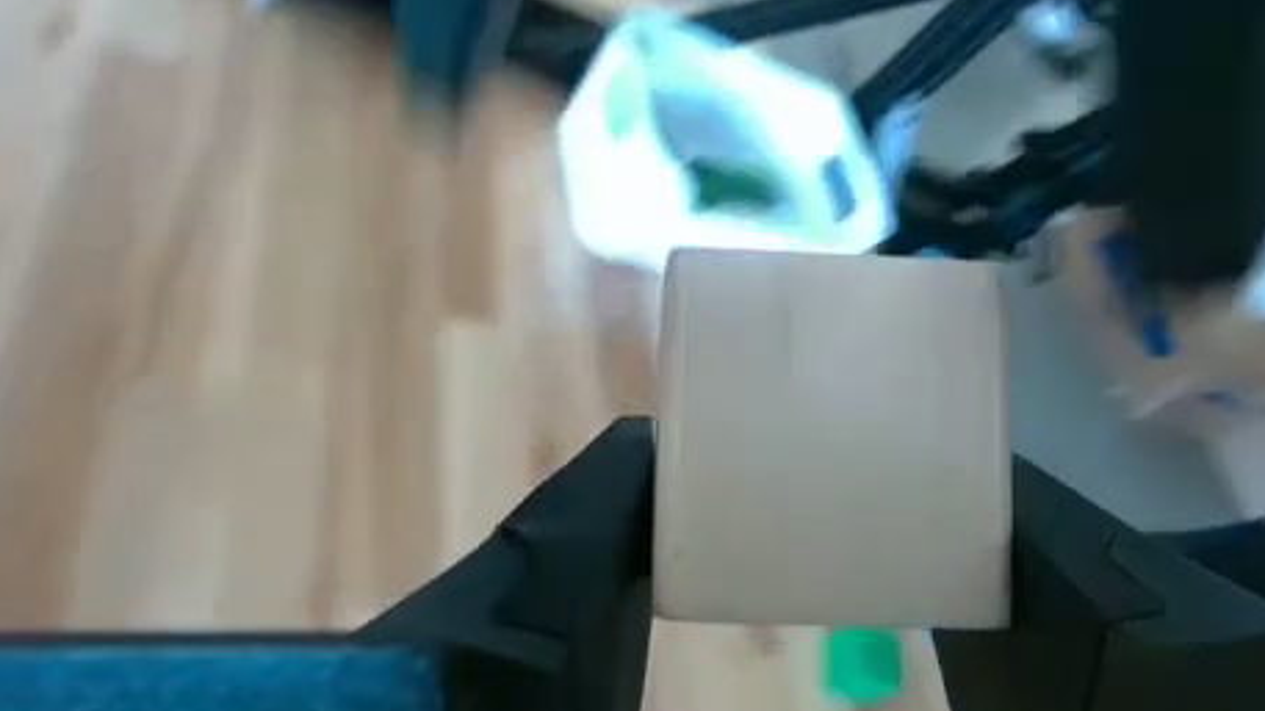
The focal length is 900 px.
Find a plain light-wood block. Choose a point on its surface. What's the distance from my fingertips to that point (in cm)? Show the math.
Where the fingertips would meet: at (789, 464), depth: about 11.0 cm
Plain light-wood block: at (831, 399), depth: about 8.7 cm
Forward = object depth - fingertip depth = 8.7 - 11.0 = -2.3 cm
Right of the fingertips: about 0.2 cm
Down from the fingertips: about -1.0 cm
Straight-line distance = sqrt(forward^2 + right^2 + down^2) = sqrt((-2.3)^2 + 0.2^2 + (-1.0)^2) = 2.5 cm
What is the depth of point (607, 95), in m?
0.545
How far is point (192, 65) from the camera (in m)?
0.438
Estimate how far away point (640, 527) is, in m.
0.083
